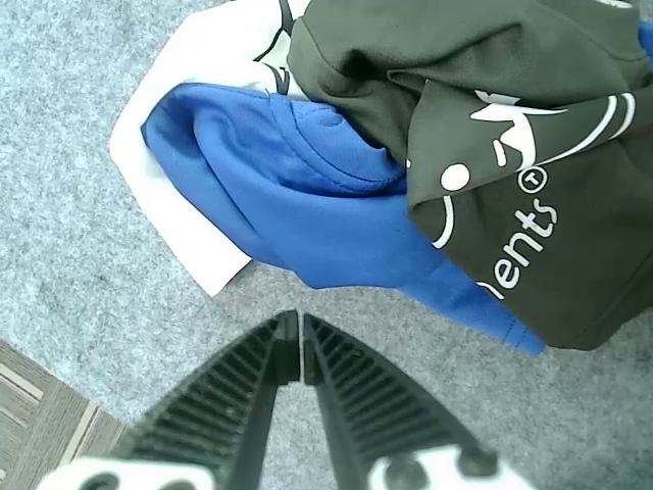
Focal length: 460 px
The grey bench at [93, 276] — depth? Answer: About 0.305 m.
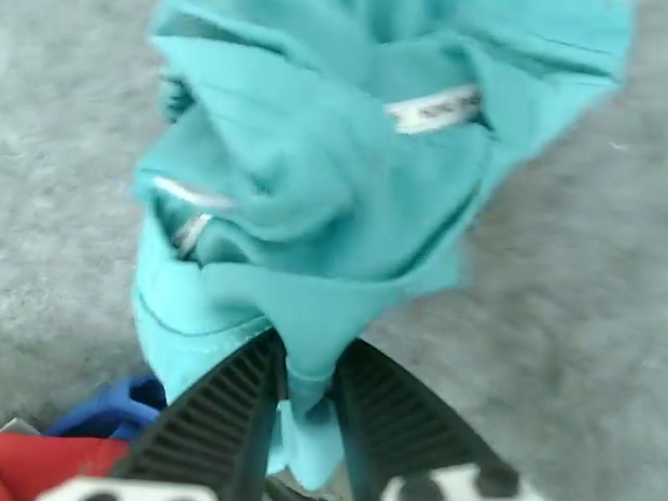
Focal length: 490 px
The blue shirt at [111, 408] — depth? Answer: About 0.197 m.
